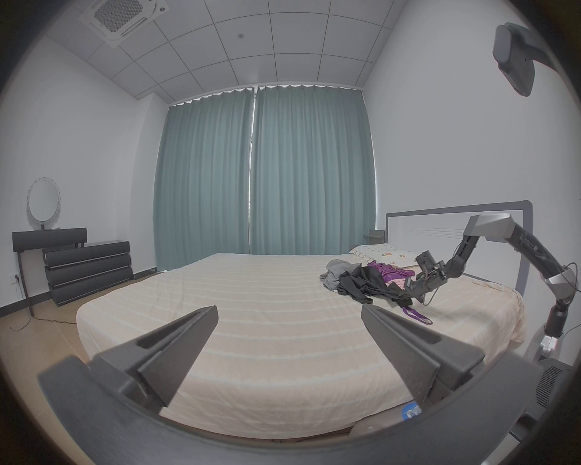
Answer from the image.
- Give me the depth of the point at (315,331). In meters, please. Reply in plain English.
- 0.43 m, roughly.
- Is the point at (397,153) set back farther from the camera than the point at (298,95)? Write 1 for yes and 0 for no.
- 0
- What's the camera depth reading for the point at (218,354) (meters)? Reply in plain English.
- Maybe 0.32 m.
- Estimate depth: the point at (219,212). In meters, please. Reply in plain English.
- I'd say 1.98 m.
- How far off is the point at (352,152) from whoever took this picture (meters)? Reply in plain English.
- It's about 1.91 m away.
